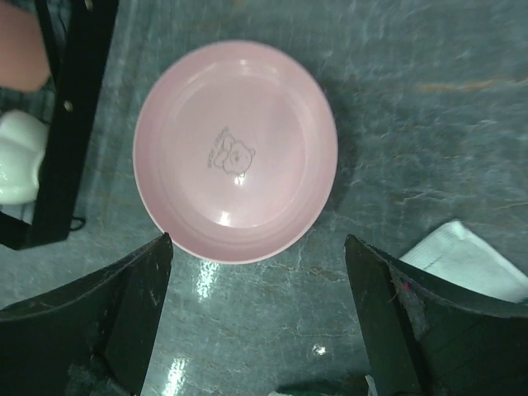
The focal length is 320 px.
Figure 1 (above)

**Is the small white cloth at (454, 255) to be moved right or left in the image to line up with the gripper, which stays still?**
left

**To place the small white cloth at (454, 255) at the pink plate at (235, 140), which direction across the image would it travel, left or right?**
left

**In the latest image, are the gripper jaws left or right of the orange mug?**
right

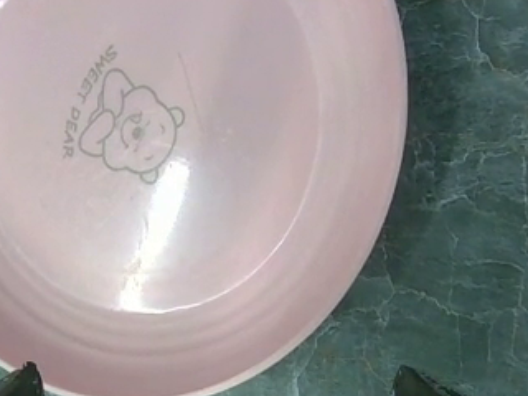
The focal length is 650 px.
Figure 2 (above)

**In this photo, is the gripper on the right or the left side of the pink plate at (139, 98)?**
right

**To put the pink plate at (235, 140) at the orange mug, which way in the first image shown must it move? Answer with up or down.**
up

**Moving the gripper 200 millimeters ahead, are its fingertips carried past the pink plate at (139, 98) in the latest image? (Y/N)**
Y

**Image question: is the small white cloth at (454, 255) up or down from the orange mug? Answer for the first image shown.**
down

